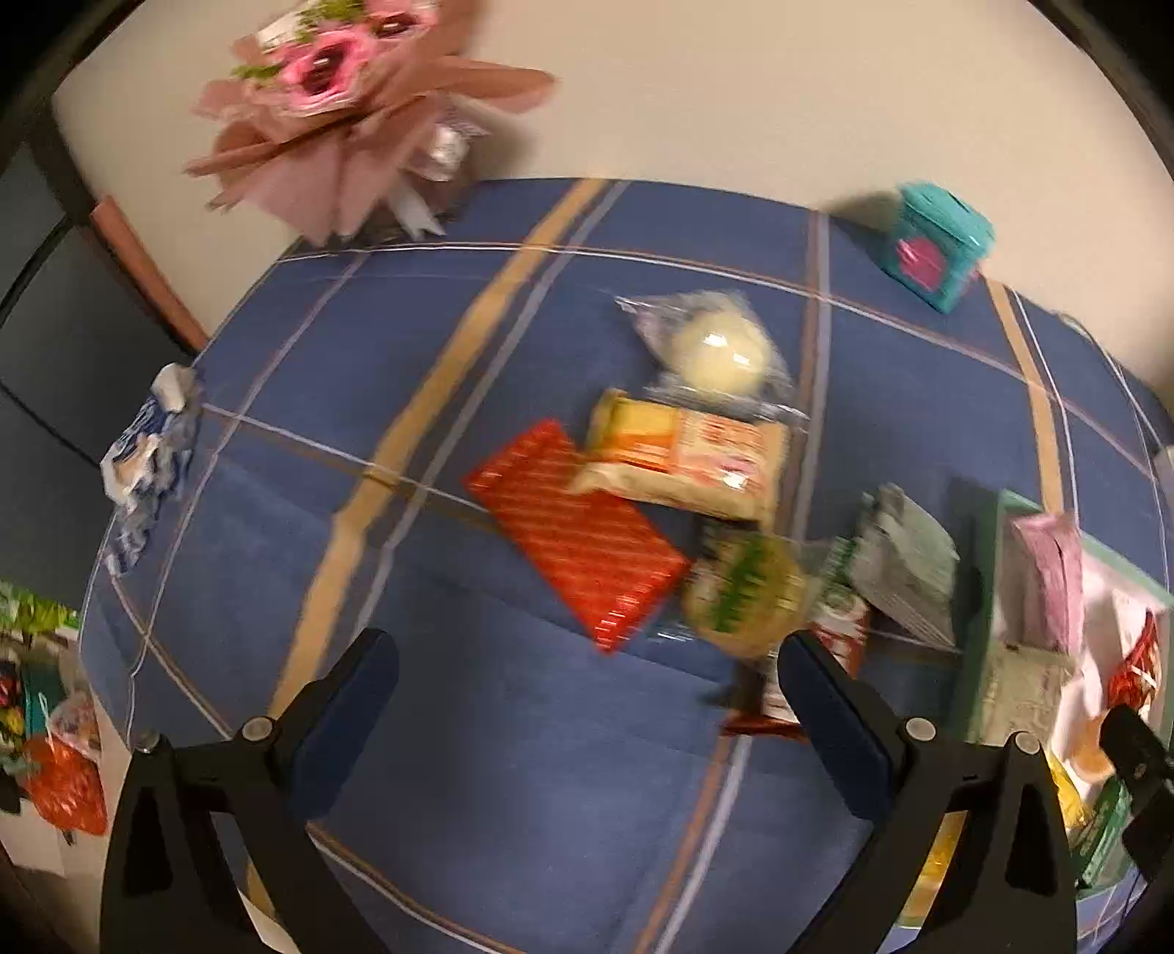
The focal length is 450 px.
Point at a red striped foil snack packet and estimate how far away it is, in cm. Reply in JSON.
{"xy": [580, 533], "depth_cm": 21.4}
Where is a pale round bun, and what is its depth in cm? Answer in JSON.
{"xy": [716, 349], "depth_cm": 21.4}
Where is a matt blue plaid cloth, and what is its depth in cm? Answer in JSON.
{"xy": [514, 771], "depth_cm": 17.8}
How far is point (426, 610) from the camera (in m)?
0.21
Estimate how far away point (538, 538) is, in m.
0.22
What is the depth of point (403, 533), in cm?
23.5
